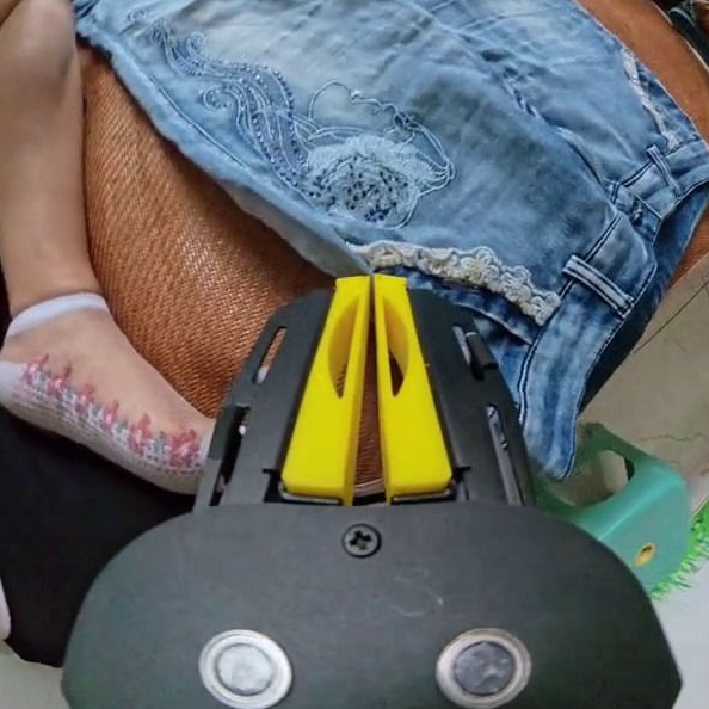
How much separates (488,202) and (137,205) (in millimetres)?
267

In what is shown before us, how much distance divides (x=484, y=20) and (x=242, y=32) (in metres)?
0.24

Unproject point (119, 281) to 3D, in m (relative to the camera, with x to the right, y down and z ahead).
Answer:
(-0.179, -0.046, 0.217)

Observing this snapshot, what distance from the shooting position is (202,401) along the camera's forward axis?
21.8 cm

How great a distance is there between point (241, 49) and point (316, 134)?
134 millimetres

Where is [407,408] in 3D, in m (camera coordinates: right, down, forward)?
(0.012, 0.013, 0.077)

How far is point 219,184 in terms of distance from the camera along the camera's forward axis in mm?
212

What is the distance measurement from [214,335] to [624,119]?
16.02 inches

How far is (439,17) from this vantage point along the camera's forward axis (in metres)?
0.21

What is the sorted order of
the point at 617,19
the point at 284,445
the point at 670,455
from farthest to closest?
the point at 670,455 → the point at 617,19 → the point at 284,445

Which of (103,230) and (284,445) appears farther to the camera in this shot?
(103,230)

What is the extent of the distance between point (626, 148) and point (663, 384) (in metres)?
0.82

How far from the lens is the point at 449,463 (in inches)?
2.64

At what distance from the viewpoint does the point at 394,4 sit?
0.679 feet

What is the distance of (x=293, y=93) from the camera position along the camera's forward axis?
211 mm

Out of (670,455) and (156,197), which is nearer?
(156,197)

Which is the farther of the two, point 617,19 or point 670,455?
point 670,455

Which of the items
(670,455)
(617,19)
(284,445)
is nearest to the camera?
(284,445)

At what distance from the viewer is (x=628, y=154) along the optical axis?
0.20 meters

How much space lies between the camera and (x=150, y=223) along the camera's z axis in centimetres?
21.5

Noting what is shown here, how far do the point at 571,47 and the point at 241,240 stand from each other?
38.2cm

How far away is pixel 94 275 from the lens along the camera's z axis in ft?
0.73

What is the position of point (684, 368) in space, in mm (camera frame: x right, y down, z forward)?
(939, 98, 677)
